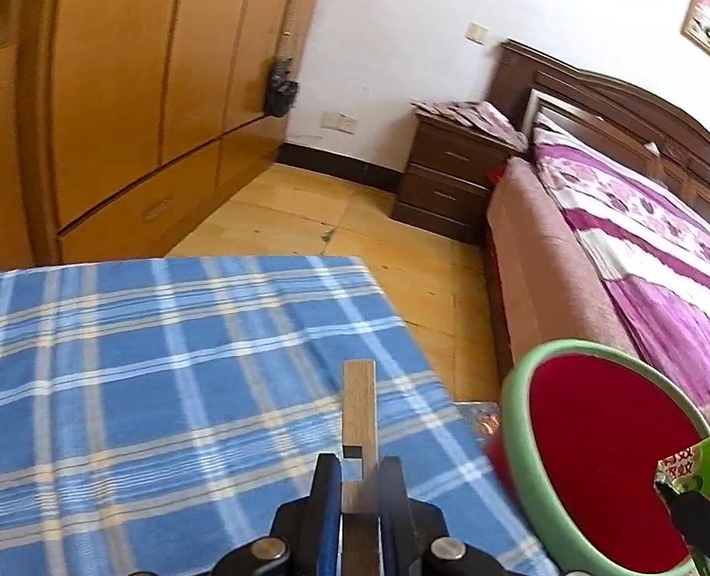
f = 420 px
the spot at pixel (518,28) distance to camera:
165.4 centimetres
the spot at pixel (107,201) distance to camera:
87.3 centimetres
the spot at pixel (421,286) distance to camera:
152.7 centimetres
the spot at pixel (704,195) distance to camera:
171.4 centimetres
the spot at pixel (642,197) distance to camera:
157.4 centimetres
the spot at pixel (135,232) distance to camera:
103.5 centimetres
